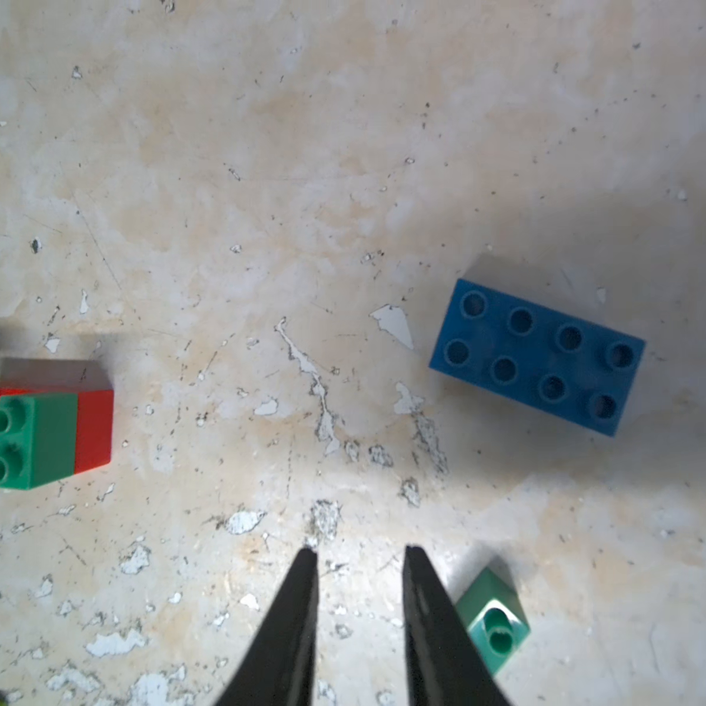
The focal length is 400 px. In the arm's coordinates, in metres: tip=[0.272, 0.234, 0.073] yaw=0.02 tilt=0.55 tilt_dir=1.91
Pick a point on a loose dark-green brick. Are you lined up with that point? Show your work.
Loose dark-green brick: pixel (494, 618)
Going straight down, the gripper lands at: (380, 489)
Gap right in the picture ~ 0.039 m
Gap up in the picture ~ -0.033 m
Picture right, in the arm's axes = (cos(yaw), sin(yaw)) = (cos(0.02), sin(0.02)) = (1.000, 0.020)
Picture up, in the arm's axes = (-sin(yaw), cos(yaw)) = (-0.020, 1.000)
Move = gap right * picture right + gap up * picture up = 0.039 * (1.000, 0.020) + (-0.033) * (-0.020, 1.000) = (0.040, -0.032) m
Goal = tip + move = (0.272, 0.234) + (0.040, -0.032) = (0.312, 0.202) m
Distance to move = sqrt(0.040**2 + (-0.032)**2) = 0.051 m
Lined up (within 0.02 m)? 0.051 >= 0.02, so no
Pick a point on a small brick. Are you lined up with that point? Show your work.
Small brick: pixel (35, 439)
Going straight down, the gripper lands at: (380, 489)
Gap right in the picture ~ -0.122 m
Gap up in the picture ~ 0.019 m
Picture right, in the arm's axes = (cos(yaw), sin(yaw)) = (cos(0.02), sin(0.02)) = (1.000, 0.020)
Picture up, in the arm's axes = (-sin(yaw), cos(yaw)) = (-0.020, 1.000)
Move = gap right * picture right + gap up * picture up = -0.122 * (1.000, 0.020) + 0.019 * (-0.020, 1.000) = (-0.122, 0.017) m
Goal = tip + move = (0.272, 0.234) + (-0.122, 0.017) = (0.150, 0.251) m
Distance to move = sqrt((-0.122)**2 + 0.017**2) = 0.123 m
Lined up (within 0.02 m)? 0.123 >= 0.02, so no
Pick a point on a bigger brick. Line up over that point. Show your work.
Bigger brick: pixel (95, 427)
Going straight down, the gripper lands at: (380, 489)
Gap right in the picture ~ -0.122 m
Gap up in the picture ~ 0.020 m
Picture right, in the arm's axes = (cos(yaw), sin(yaw)) = (cos(0.02), sin(0.02)) = (1.000, 0.020)
Picture up, in the arm's axes = (-sin(yaw), cos(yaw)) = (-0.020, 1.000)
Move = gap right * picture right + gap up * picture up = -0.122 * (1.000, 0.020) + 0.020 * (-0.020, 1.000) = (-0.122, 0.018) m
Goal = tip + move = (0.272, 0.234) + (-0.122, 0.018) = (0.150, 0.252) m
Distance to move = sqrt((-0.122)**2 + 0.018**2) = 0.123 m
Lined up to begin with (within 0.02 m)? 0.123 >= 0.02, so no
